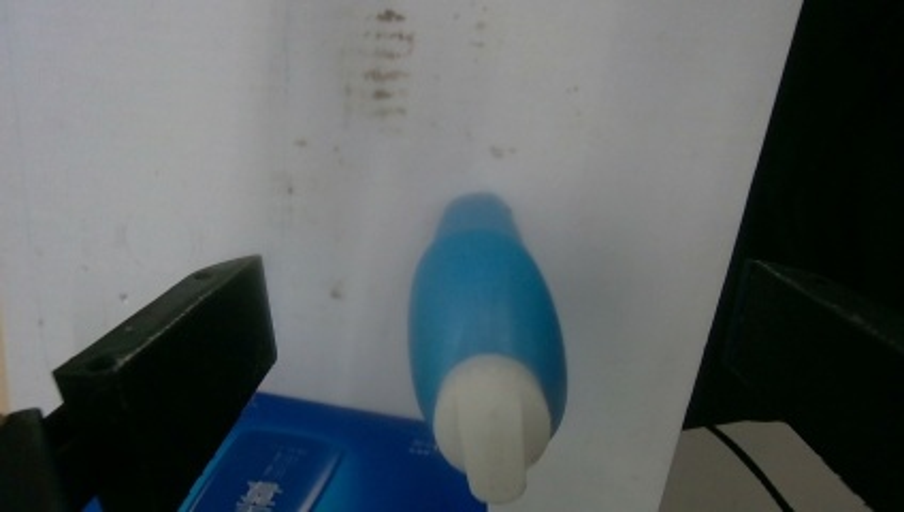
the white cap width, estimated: 0.032 metres
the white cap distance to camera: 0.127 metres
